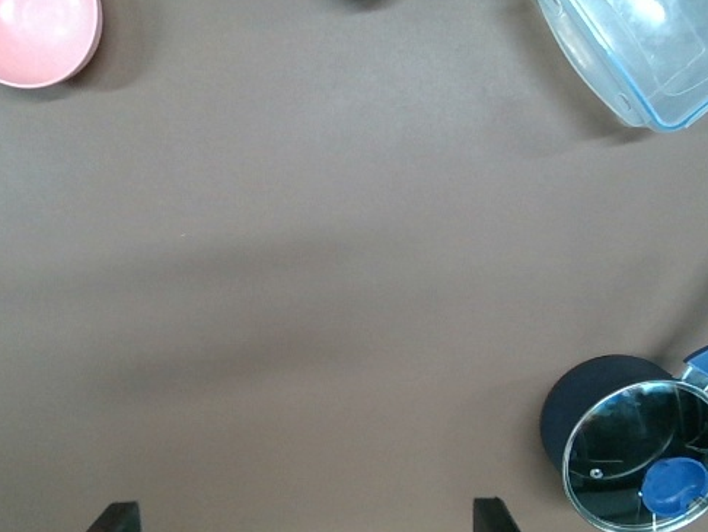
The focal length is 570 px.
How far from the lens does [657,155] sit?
0.567 metres

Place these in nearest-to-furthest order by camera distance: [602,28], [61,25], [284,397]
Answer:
[602,28], [61,25], [284,397]

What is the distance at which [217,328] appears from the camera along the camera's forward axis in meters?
0.595

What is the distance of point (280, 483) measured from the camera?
63.1 cm

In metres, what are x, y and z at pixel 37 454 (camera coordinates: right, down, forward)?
(-0.361, 0.214, 0.621)

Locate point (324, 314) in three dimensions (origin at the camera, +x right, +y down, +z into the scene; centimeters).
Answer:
(-3.2, 5.1, 59.4)

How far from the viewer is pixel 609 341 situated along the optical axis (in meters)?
0.604

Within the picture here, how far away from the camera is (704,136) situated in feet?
1.848

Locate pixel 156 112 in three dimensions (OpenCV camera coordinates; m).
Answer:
(-0.192, -0.148, 0.553)

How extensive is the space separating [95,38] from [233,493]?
48.8 cm

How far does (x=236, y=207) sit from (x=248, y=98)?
0.347 ft

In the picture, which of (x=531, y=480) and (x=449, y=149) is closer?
(x=449, y=149)

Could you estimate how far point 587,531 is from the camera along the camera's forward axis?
65.0cm

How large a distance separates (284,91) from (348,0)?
0.101 m

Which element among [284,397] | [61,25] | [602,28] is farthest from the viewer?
[284,397]

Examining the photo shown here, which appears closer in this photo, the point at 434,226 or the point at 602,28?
the point at 602,28

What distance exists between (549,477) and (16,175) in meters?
0.658

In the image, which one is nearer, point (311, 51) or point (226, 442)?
point (311, 51)

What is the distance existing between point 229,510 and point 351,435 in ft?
0.567

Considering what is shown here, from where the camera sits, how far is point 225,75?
547 millimetres

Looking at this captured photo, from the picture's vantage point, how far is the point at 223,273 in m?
0.584

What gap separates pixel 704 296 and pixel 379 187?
0.363m

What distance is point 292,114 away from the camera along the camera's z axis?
1.820ft
